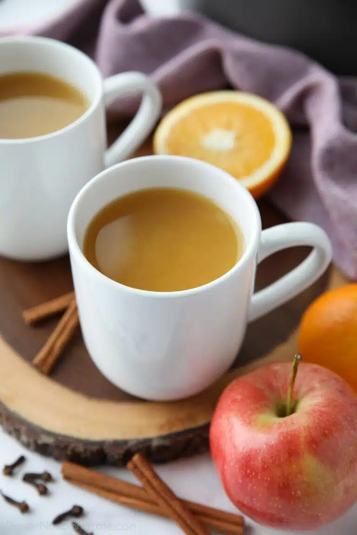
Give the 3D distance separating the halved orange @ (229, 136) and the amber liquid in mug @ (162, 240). 4.8 in
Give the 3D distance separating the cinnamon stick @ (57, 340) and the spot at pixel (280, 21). 8.8 in
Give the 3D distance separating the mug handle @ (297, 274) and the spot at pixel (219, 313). 2.4 in
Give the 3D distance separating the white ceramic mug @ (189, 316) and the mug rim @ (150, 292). 0.9 in
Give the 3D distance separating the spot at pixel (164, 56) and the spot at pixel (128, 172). 6.3 in
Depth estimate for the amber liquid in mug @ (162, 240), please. 20.3 in
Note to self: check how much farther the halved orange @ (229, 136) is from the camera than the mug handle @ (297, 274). 3.5 in
